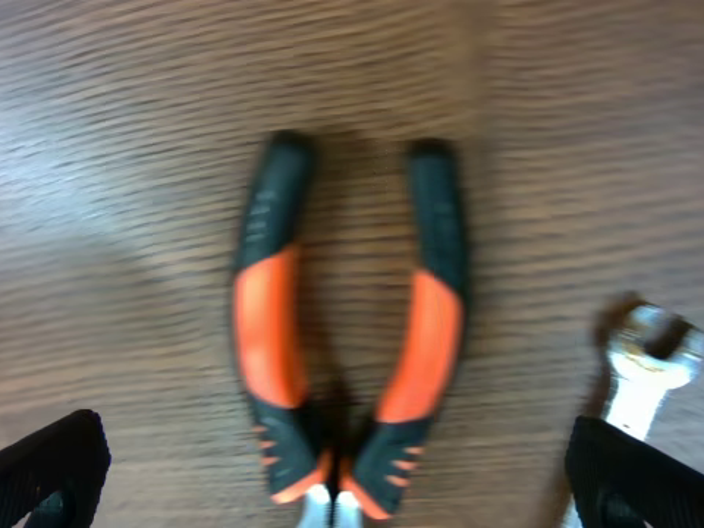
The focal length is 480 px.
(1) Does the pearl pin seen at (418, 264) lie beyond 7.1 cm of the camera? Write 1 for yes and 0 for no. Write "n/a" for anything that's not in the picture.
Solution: n/a
(2) Report the point-to-point distance between the surface at (698, 310) and the pliers seen at (421, 352). Write "n/a" for anything that's not in the picture.
Solution: 6.8 cm
